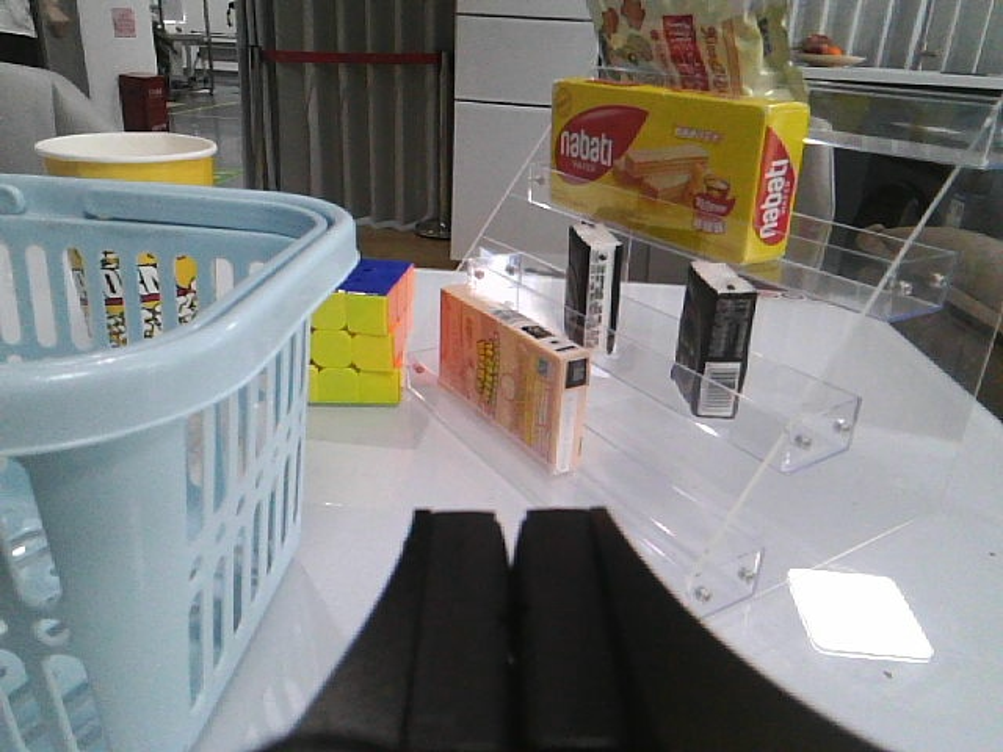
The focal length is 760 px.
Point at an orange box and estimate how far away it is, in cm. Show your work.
Pixel: (695, 171)
Edge pixels: (665, 239), (682, 93)
Span in the image = sqrt((682 - 665)^2 + (239 - 93)^2) = 147 px
Actual span ≈ 8.8 cm
Distance from the camera = focal length * actual span / span in the image = 760 * 8.8 / 147 = 45.5 cm
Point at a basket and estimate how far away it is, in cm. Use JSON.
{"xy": [151, 453], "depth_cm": 21.2}
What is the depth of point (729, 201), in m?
0.442
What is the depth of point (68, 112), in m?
1.457
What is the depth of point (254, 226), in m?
0.377
